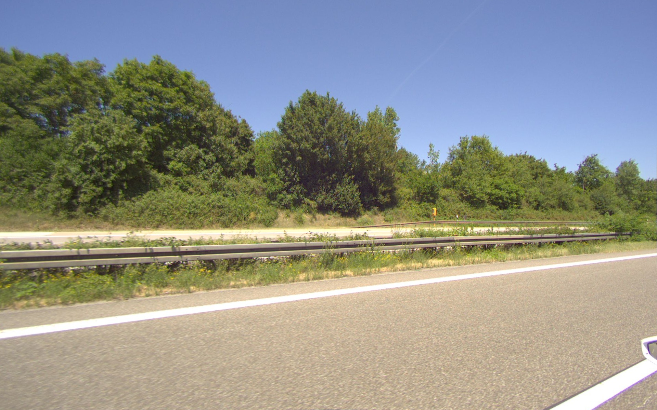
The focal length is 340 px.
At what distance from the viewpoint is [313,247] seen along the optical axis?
334 inches

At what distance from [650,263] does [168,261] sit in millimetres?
13113

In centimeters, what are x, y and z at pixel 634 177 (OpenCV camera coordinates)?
(6793, -640, 7542)

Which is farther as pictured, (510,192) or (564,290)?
(510,192)

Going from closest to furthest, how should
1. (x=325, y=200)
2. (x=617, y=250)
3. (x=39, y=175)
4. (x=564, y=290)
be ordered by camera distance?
(x=564, y=290) < (x=617, y=250) < (x=39, y=175) < (x=325, y=200)

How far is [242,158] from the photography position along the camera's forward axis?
33291 mm

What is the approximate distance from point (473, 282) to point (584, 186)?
80210 millimetres

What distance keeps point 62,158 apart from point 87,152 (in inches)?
58.9

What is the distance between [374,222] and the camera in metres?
32.3

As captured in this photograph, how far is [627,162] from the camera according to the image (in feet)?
234

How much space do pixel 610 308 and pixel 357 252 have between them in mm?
5290

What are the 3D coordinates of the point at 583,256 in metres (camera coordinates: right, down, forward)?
(8.62, 1.59, 11.51)

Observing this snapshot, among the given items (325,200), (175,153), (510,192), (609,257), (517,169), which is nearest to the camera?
(609,257)

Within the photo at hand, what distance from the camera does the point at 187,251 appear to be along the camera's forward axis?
699 centimetres

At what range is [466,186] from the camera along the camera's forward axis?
154 feet

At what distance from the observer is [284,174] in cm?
3331

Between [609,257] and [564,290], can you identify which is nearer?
[564,290]

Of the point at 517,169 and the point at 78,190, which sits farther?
the point at 517,169

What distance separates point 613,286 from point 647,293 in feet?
2.11

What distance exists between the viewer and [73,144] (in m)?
24.1

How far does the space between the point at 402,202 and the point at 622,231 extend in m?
25.0

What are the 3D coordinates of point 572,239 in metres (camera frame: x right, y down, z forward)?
(10.85, 1.39, 15.13)

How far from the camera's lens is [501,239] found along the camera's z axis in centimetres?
1266
